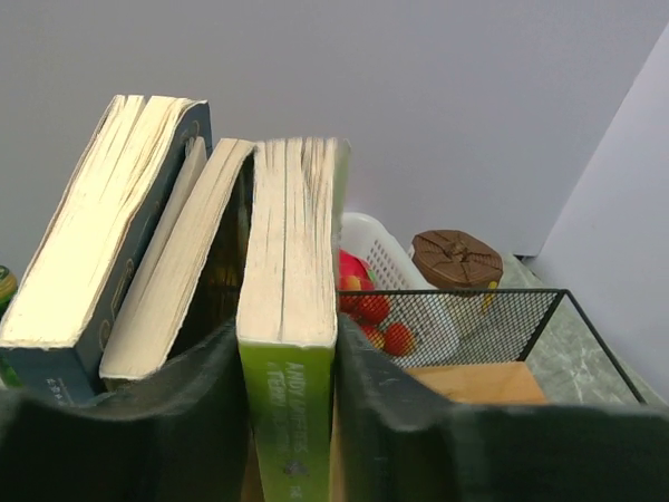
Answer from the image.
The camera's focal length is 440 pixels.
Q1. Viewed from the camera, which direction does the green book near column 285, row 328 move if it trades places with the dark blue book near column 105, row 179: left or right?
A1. Left.

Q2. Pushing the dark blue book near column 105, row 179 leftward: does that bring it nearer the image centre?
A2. No.

